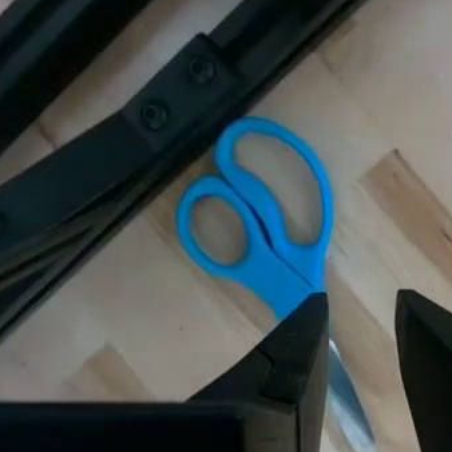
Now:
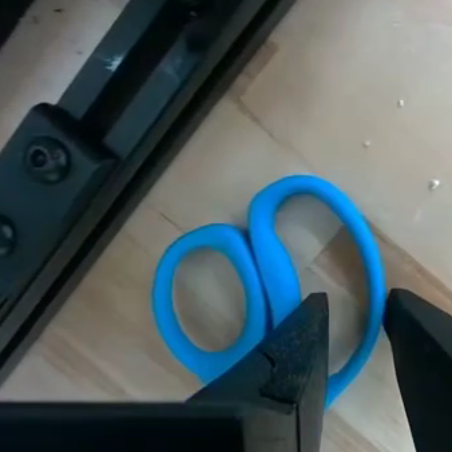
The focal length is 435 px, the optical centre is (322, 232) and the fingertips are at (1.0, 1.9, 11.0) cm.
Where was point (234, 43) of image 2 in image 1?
[330, 16]
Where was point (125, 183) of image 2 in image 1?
[239, 98]
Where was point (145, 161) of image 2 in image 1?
[256, 85]
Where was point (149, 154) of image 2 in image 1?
[260, 81]
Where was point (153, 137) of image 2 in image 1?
[266, 68]
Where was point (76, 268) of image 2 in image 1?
[187, 157]
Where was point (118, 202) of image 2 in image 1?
[228, 112]
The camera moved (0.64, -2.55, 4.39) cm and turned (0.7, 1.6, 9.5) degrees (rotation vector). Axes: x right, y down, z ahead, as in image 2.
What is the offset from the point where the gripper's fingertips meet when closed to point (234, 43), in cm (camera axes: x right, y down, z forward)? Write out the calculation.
Same point in image 1: (330, 16)
Lens distortion: small
Corrected for the turn = (330, 16) rotated by (-0.7, -1.6, -9.5) degrees = (283, 25)
Disparity in x = 283 - 234 = 49 px
Pixels from centre = 283 - 322 = -39 px
Depth = (focal length × move right - pixels from centre × move ahead) / disparity = (435 × 0.64 - (-39) × 4.39) / 49 = (278.4 - (-171.21)) / 49 = 449.61 / 49 = 9.2 cm
Right of the camera = (x - centre x) × depth / focal length = (234 - 322) × 9.2 / 435 = -1.9 cm
Down from the camera = (y - centre y) × depth / focal length = (43 - 232) × 9.2 / 435 = -4.0 cm
Offset = (right, down, depth) - fingertips = (-1.9, -4.0, 9.2) - (1.0, 1.9, 11.0) = (-2.9, -5.9, -1.8) cm
Between the fingers? no
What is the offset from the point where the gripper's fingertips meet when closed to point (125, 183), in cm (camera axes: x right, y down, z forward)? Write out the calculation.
Same point in image 1: (239, 98)
Lens distortion: small
Corrected for the turn = (239, 98) rotated by (-0.7, -1.6, -9.5) degrees = (206, 119)
Disparity in x = 206 - 125 = 81 px
Pixels from centre = 206 - 322 = -116 px
Depth = (focal length × move right - pixels from centre × move ahead) / disparity = (435 × 0.64 - (-116) × 4.39) / 81 = (278.4 - (-509.24)) / 81 = 787.64 / 81 = 9.7 cm
Right of the camera = (x - centre x) × depth / focal length = (125 - 322) × 9.7 / 435 = -4.4 cm
Down from the camera = (y - centre y) × depth / focal length = (183 - 232) × 9.7 / 435 = -1.1 cm
Offset = (right, down, depth) - fingertips = (-4.4, -1.1, 9.7) - (1.0, 1.9, 11.0) = (-5.4, -3.0, -1.3) cm
Between the fingers? no
